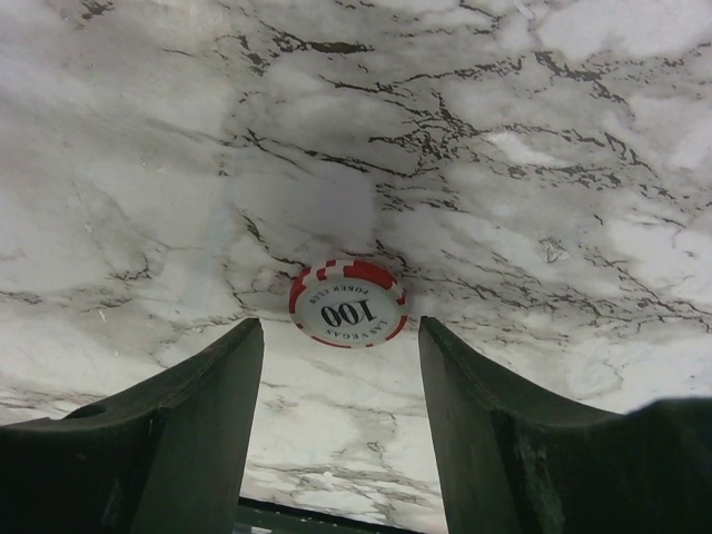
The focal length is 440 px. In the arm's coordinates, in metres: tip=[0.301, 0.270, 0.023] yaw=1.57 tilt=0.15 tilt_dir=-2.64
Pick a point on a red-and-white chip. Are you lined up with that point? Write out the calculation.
Red-and-white chip: pixel (347, 304)
Where the gripper would land: (341, 326)
Error right in the picture ≈ 0.002 m
Error up in the picture ≈ 0.011 m
Picture right, in the arm's axes = (cos(yaw), sin(yaw)) = (cos(1.57), sin(1.57)) = (0.001, 1.000)
Picture up, in the arm's axes = (-sin(yaw), cos(yaw)) = (-1.000, 0.001)
Move = error right · picture right + error up · picture up = 0.002 · (0.001, 1.000) + 0.011 · (-1.000, 0.001) = (-0.011, 0.002) m
Target = tip + move = (0.301, 0.270) + (-0.011, 0.002) = (0.290, 0.272) m
Length of the move = √((-0.011)² + 0.002²) = 0.011 m
Lined up (within 0.02 m)? 0.011 < 0.02, so yes
